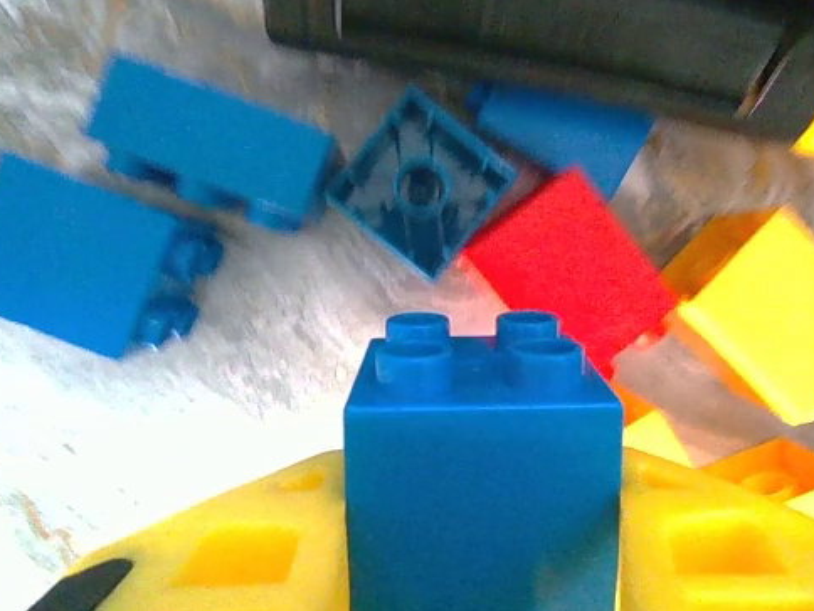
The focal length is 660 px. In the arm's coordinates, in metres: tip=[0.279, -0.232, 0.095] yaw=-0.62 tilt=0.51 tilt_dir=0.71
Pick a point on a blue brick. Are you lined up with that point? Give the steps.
Blue brick: at (483, 441)
Going straight down, the gripper lands at: (476, 490)
Error right in the image ≈ -0.002 m
Error up in the image ≈ 0.012 m
Image right, in the arm's axes = (cos(yaw), sin(yaw)) = (cos(-0.62), sin(-0.62)) = (0.814, -0.581)
Image up, in the arm's axes = (-sin(yaw), cos(yaw)) = (0.581, 0.814)
Move = error right * image right + error up * image up = -0.002 * (0.814, -0.581) + 0.012 * (0.581, 0.814) = (0.005, 0.011) m
Target = tip + move = (0.279, -0.232) + (0.005, 0.011) = (0.284, -0.221) m
Distance to move = sqrt(0.005^2 + 0.011^2) = 0.012 m
Lined up (within 0.02 m)? 0.012 < 0.02, so yes
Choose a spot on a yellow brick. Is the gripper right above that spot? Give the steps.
Yellow brick: at (771, 312)
Going straight down, the gripper lands at: (476, 490)
Error right in the image ≈ 0.072 m
Error up in the image ≈ 0.022 m
Image right, in the arm's axes = (cos(yaw), sin(yaw)) = (cos(-0.62), sin(-0.62)) = (0.814, -0.581)
Image up, in the arm's axes = (-sin(yaw), cos(yaw)) = (0.581, 0.814)
Move = error right * image right + error up * image up = 0.072 * (0.814, -0.581) + 0.022 * (0.581, 0.814) = (0.071, -0.024) m
Target = tip + move = (0.279, -0.232) + (0.071, -0.024) = (0.350, -0.256) m
Distance to move = sqrt(0.071^2 + (-0.024)^2) = 0.075 m
Lined up (within 0.02 m)? 0.075 >= 0.02, so no
